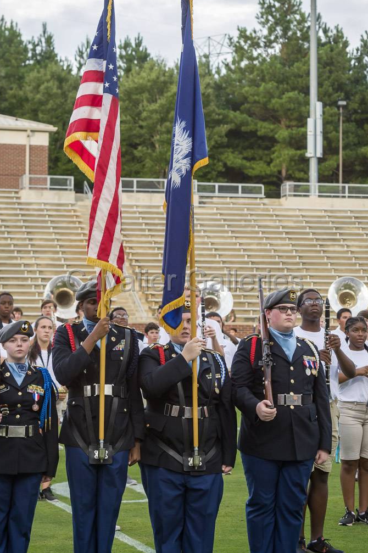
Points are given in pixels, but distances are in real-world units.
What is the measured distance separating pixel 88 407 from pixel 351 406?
3.07 m

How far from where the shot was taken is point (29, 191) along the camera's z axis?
32.8 metres

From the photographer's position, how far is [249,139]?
49.8 meters

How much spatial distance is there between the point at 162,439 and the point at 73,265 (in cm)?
2256

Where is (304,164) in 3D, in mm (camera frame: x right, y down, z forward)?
(6134, -5727, 47680)

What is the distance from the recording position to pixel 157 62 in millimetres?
55566

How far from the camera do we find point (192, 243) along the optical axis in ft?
21.7

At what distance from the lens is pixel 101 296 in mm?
6332

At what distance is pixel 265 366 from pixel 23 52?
188 ft

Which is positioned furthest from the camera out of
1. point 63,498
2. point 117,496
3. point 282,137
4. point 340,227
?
point 282,137

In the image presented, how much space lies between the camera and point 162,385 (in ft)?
19.7

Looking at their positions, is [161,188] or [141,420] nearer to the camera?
[141,420]

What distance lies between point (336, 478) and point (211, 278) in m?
16.8

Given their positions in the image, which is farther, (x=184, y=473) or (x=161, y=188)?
(x=161, y=188)

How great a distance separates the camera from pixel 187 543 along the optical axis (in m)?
6.08

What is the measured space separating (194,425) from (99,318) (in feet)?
3.19

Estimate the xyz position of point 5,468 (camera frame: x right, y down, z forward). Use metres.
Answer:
(-1.12, 1.20, 5.82)

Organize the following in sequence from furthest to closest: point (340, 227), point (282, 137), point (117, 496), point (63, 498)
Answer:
1. point (282, 137)
2. point (340, 227)
3. point (63, 498)
4. point (117, 496)

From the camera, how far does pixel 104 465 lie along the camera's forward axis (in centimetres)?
602

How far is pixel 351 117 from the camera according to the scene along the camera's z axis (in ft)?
167

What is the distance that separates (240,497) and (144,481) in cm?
363

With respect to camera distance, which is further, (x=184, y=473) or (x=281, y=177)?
(x=281, y=177)

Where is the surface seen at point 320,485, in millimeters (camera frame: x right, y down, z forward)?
(1062, 1624, 7245)
